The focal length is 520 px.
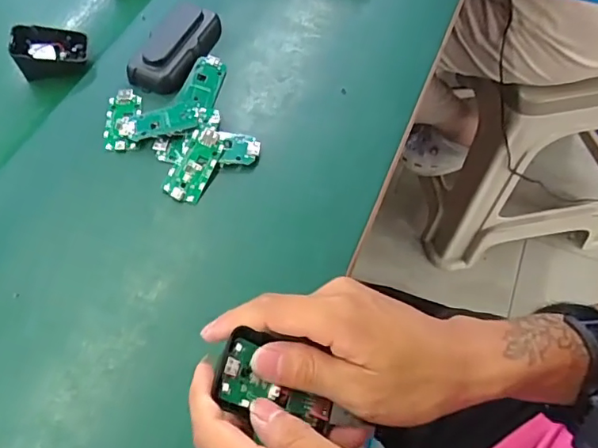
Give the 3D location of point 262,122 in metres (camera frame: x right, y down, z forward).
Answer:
(-0.033, -0.090, 0.444)

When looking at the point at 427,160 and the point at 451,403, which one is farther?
the point at 427,160

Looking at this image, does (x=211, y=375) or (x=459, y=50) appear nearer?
(x=211, y=375)

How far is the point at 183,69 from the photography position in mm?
458

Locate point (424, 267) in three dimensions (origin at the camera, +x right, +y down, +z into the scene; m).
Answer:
(0.267, 0.089, 1.169)

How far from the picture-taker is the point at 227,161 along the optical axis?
419 millimetres

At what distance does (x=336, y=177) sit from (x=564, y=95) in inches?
21.50

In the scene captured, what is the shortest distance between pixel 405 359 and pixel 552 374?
101mm

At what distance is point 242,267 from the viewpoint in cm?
38.4

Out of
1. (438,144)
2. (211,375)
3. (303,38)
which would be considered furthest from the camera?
(438,144)

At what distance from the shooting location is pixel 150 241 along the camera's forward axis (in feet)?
1.284

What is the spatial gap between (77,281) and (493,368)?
0.919 ft

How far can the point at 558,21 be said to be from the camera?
2.256 feet

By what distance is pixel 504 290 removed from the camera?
1.165m

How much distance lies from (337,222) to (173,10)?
11.09 inches

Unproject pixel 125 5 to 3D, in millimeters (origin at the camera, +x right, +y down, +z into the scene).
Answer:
(-185, -233, 514)

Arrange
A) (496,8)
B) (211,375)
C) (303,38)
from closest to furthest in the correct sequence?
1. (211,375)
2. (303,38)
3. (496,8)

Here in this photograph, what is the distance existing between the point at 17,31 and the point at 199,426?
0.406 metres

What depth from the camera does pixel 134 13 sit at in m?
0.512

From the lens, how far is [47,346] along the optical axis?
0.350 m

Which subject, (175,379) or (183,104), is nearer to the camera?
(175,379)

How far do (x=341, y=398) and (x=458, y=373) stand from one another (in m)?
0.063

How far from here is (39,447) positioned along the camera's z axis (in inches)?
12.72
